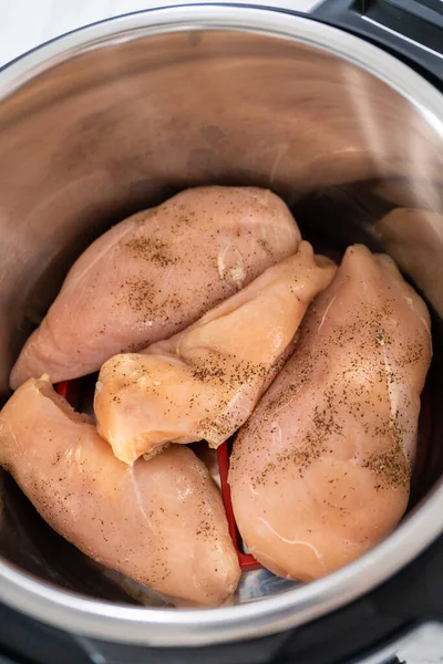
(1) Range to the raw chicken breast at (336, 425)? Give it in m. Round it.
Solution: 0.44
